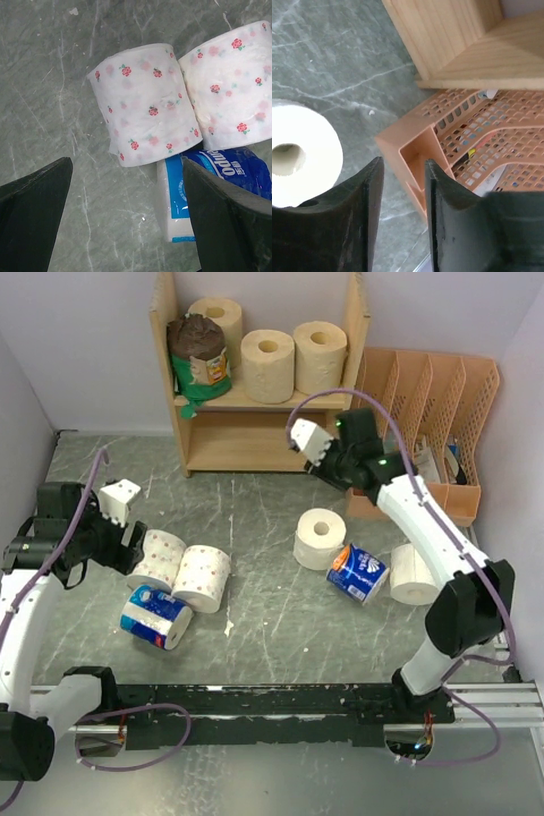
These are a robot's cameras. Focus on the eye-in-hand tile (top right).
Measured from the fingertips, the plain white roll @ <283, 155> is 15.9 centimetres away.
